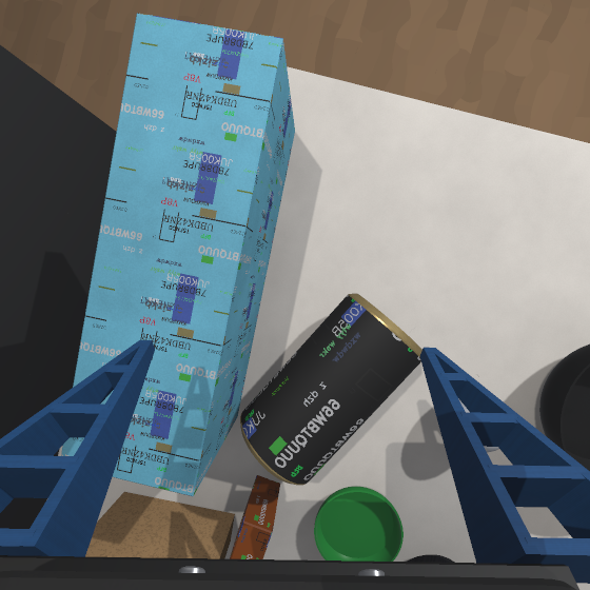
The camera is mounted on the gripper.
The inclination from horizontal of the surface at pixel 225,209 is 0°.
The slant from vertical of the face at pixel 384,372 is 69°.
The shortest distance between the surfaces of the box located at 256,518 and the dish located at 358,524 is 3.3 cm.
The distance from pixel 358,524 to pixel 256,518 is 9.3 cm.
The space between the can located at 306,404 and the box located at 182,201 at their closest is 0.7 cm.
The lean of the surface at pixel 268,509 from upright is 0°.
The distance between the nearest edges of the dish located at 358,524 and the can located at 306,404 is 3.6 cm.
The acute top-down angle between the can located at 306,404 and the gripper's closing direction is 50°.
